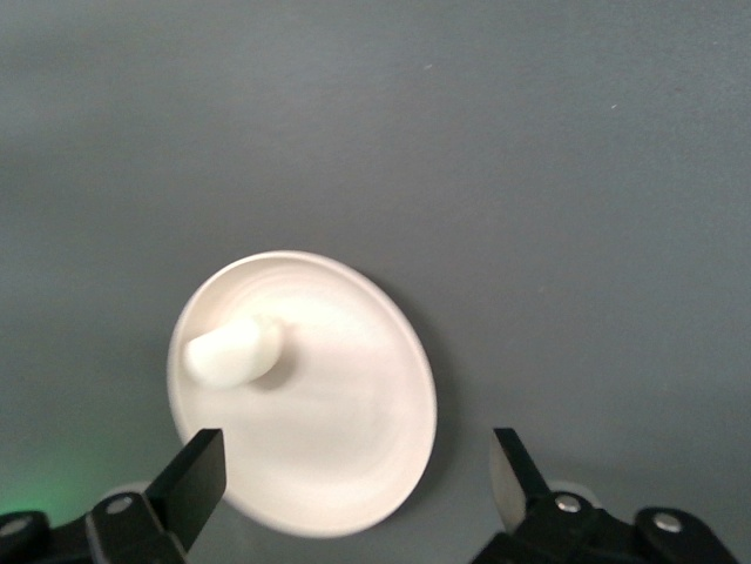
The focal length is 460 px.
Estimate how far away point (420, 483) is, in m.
0.312
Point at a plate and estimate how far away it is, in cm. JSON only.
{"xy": [330, 435], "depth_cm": 31.8}
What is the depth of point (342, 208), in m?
0.301
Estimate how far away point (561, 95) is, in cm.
25.6
